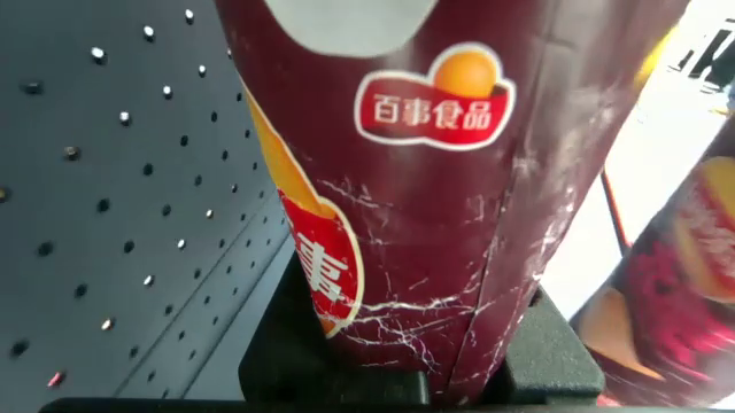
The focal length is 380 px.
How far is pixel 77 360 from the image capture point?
13.8cm

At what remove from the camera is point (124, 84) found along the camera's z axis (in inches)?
5.20

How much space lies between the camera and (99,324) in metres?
0.143

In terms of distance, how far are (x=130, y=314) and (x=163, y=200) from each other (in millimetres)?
50

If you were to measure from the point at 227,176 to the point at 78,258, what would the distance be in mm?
86

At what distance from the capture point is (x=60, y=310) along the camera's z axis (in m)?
0.126

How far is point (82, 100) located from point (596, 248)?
0.378 m

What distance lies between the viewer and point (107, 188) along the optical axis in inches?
5.28

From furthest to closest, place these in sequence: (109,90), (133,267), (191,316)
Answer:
(191,316)
(133,267)
(109,90)

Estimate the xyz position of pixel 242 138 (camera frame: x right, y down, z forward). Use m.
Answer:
(-0.070, -0.040, 0.211)

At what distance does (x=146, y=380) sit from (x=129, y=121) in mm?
122

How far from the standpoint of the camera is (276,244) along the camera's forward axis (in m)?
0.281

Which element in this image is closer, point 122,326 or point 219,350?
point 122,326

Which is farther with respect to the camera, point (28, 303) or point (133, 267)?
point (133, 267)

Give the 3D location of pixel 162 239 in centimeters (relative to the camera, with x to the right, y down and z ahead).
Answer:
(-9.1, 1.3, 16.6)

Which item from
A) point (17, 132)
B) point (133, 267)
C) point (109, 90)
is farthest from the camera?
point (133, 267)

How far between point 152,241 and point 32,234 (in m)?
0.049

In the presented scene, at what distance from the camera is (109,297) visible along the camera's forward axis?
145 mm

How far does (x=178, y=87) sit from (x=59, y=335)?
0.103 metres

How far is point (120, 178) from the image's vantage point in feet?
0.454

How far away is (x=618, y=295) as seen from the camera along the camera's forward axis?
0.181 m

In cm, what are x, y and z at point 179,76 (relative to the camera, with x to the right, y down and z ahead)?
(-7.8, -5.6, 15.6)

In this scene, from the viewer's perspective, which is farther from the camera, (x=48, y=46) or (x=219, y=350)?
(x=219, y=350)
